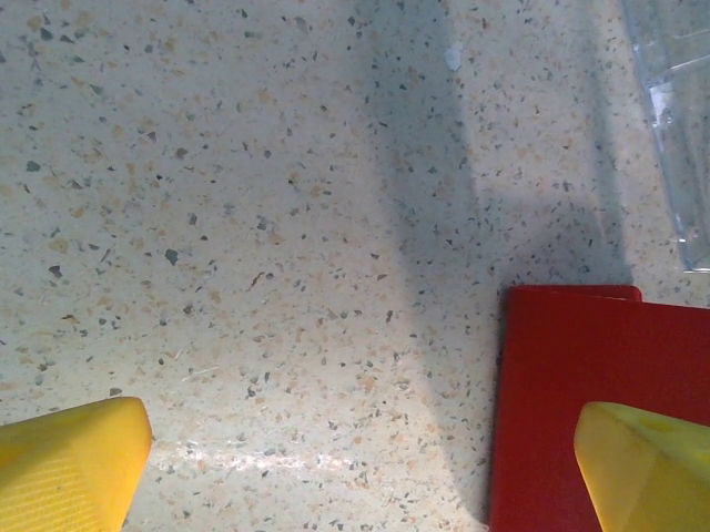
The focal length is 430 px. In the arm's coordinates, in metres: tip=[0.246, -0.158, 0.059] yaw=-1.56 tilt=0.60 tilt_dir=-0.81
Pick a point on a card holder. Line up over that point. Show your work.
Card holder: at (588, 388)
Where the gripper would land: (291, 362)
Offset right in the image ≈ 0.095 m
Offset up in the image ≈ -0.013 m
Image right, in the arm's axes = (cos(yaw), sin(yaw)) = (cos(-1.56), sin(-1.56)) = (0.011, -1.000)
Image up, in the arm's axes = (-sin(yaw), cos(yaw)) = (1.000, 0.011)
Move = offset right × image right + offset up × image up = 0.095 × (0.011, -1.000) + (-0.013) × (1.000, 0.011) = (-0.012, -0.095) m
New position = tip + move = (0.246, -0.158) + (-0.012, -0.095) = (0.234, -0.253) m
Length of the move = √((-0.012)² + (-0.095)²) = 0.096 m
Lined up already (within 0.02 m)? 0.096 ≥ 0.02, so no
